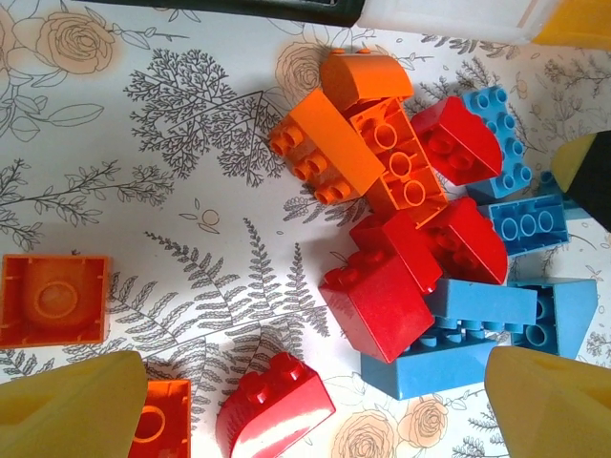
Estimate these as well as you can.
- Split the photo with one vertical cut so the curved red brick at <272, 405> and the orange brick at <52, 298> land in different parts: is the curved red brick at <272, 405> in the left or right part?
- Right
- If the items were numbered upward starting from the bottom of the picture, which of the orange brick at <52, 298> or the curved red brick at <272, 405> gets the larger number?
- The orange brick
- Camera's view: is rightward or leftward the way to push the orange brick at <52, 298> so it ends up touching the curved red brick at <272, 405>?
- Rightward
